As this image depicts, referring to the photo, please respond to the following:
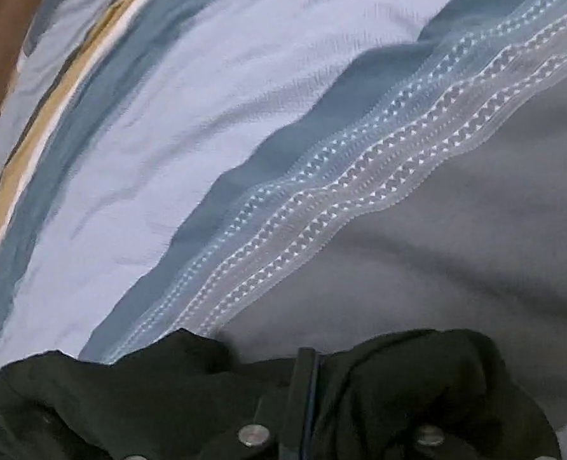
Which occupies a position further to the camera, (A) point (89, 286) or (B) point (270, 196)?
(A) point (89, 286)

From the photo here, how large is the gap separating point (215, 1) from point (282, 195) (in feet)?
1.15

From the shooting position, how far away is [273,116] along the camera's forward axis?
0.973 feet

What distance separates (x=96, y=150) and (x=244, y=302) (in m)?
0.42

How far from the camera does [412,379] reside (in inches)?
3.86

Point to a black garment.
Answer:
(102, 402)

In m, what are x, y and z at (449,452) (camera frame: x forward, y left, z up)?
(0.068, -0.034, -0.048)

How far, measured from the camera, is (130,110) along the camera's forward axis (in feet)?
1.65

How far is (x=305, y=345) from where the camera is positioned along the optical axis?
0.22 metres

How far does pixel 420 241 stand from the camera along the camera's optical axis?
0.630 ft

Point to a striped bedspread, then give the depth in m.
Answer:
(566,185), 0.150 m

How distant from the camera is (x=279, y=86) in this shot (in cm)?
30.4

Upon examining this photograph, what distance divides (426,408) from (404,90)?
0.634 ft

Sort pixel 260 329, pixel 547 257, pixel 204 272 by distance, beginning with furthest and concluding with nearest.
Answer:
pixel 204 272
pixel 260 329
pixel 547 257

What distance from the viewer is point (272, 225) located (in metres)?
0.26

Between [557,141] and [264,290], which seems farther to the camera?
[264,290]

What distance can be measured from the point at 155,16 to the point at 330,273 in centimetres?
60.4

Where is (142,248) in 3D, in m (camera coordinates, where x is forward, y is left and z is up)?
(0.378, 0.142, -0.017)

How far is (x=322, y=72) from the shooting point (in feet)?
0.91
